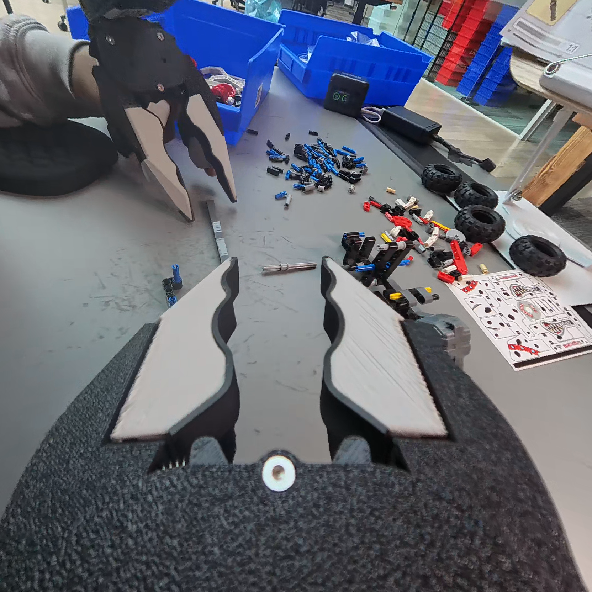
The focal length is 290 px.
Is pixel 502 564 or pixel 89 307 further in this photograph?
pixel 89 307

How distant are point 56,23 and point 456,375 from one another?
157.71 inches

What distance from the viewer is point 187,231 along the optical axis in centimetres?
27.2

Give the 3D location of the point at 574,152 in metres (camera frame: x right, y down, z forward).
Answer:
(1.796, -0.941, 1.950)

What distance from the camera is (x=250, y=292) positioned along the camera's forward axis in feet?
0.805

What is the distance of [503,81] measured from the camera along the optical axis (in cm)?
386.2

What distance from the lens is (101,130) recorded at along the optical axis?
0.342 m

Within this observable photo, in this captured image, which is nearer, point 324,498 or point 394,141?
point 324,498

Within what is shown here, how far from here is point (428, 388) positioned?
0.075 meters

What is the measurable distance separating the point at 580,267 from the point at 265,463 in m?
0.502

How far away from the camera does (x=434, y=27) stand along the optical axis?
4.264 metres

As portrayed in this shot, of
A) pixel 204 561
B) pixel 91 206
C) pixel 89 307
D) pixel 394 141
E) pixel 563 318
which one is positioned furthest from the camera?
pixel 394 141

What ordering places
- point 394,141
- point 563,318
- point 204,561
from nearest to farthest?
point 204,561 < point 563,318 < point 394,141

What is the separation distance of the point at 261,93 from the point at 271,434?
0.527 metres

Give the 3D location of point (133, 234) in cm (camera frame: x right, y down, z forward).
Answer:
(-15.1, -5.7, 25.4)

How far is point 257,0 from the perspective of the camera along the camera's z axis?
2.245m

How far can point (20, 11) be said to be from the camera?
2372 millimetres

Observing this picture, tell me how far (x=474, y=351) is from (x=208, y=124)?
0.326 meters

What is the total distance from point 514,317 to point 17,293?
1.427 ft

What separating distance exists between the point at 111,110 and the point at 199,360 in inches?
10.15

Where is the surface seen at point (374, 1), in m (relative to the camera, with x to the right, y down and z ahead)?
(0.710, -2.750, 2.651)

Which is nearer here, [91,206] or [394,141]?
[91,206]

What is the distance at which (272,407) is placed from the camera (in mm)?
191
